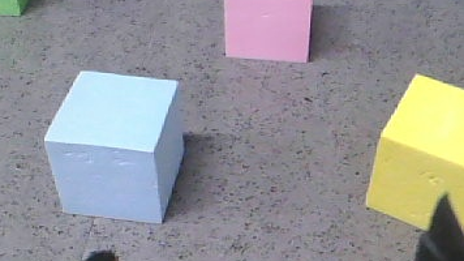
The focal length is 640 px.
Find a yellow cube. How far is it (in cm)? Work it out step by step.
Position in the image: (447, 135)
Endpoints: (413, 224), (463, 91)
Size in pixels = √((463 - 413)² + (224 - 91)²) = 142 px
Physical size ≈ 8.1 cm
Distance = focal length × physical size / size in pixels = 640 × 8.1 / 142 = 36.5 cm
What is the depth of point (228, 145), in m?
0.417
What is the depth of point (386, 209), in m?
0.375
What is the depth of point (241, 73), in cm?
47.1
